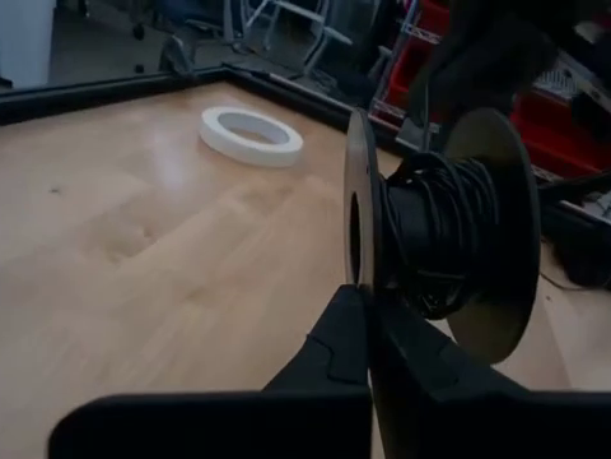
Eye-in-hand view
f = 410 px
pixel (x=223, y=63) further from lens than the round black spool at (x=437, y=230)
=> yes
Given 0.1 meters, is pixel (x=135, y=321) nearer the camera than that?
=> no
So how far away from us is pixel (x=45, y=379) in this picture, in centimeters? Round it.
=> 18 centimeters
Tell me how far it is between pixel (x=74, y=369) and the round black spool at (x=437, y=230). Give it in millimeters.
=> 169 millimeters
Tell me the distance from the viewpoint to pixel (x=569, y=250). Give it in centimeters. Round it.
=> 46 centimeters
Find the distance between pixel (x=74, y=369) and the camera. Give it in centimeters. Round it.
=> 19 centimeters
